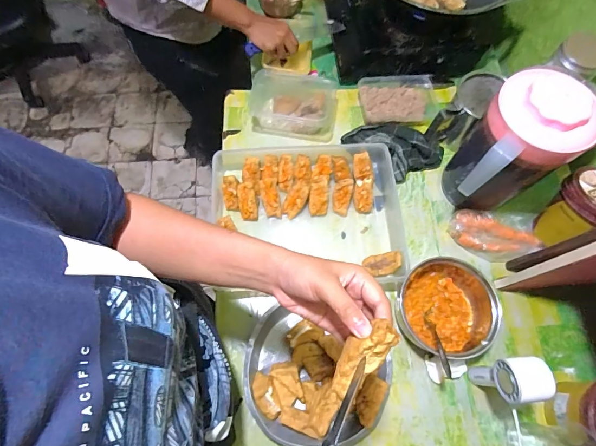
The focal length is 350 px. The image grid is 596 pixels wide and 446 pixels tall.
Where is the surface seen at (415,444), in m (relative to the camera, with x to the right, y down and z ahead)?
(0.195, 0.368, 0.577)

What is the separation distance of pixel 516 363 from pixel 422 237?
27.9 centimetres

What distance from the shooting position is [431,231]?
2.371ft

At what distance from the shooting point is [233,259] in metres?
0.35

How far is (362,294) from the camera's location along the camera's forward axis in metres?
0.31

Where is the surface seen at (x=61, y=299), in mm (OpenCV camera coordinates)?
(-139, 45, 204)

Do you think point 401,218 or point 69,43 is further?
point 69,43

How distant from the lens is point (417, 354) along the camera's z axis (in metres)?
0.64

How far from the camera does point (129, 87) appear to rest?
1.74 meters

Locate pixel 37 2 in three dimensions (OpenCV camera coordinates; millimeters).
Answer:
(-1153, -973, 1536)

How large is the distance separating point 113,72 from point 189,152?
590 mm

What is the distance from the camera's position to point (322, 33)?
3.048 feet

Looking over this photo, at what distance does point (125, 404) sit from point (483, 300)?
0.63 meters

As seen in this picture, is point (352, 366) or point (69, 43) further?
point (69, 43)

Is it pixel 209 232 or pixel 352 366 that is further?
pixel 209 232

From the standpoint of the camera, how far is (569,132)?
495mm

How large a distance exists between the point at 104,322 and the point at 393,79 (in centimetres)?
81.4

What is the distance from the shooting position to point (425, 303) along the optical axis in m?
0.66

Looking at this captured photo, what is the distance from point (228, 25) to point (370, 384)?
79.2 cm

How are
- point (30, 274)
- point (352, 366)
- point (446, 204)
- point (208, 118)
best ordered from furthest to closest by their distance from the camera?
point (208, 118) → point (446, 204) → point (352, 366) → point (30, 274)

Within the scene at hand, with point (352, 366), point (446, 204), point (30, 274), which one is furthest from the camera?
point (446, 204)

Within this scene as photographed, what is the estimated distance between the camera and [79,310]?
211mm

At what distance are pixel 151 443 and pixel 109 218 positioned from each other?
19.7cm
